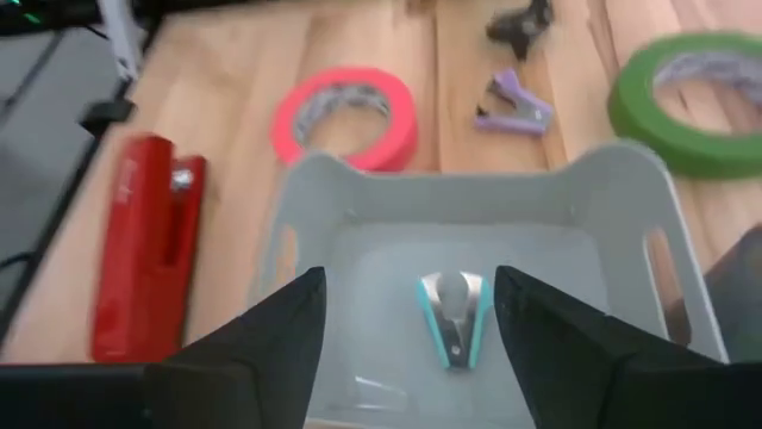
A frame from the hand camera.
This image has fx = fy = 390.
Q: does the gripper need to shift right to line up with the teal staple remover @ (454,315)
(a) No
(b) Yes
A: (b)
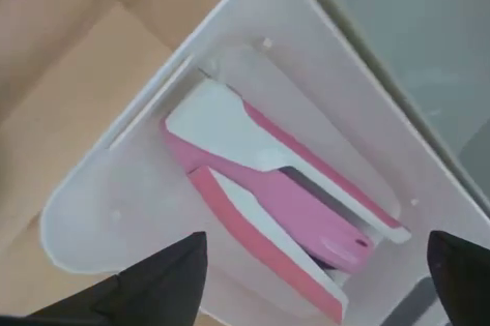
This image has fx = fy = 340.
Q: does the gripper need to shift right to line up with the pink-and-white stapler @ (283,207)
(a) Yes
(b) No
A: (b)
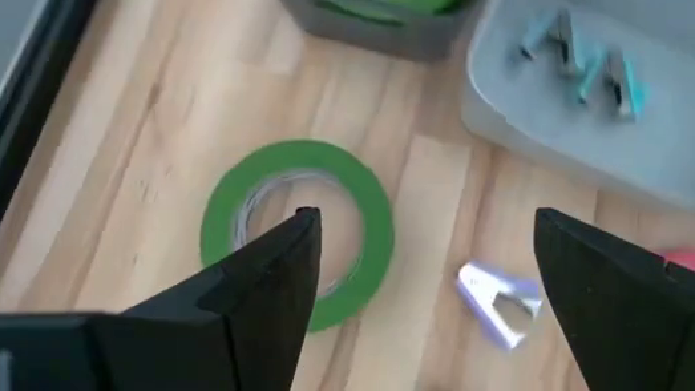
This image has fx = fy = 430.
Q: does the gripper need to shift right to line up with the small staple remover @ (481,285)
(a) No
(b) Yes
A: (b)
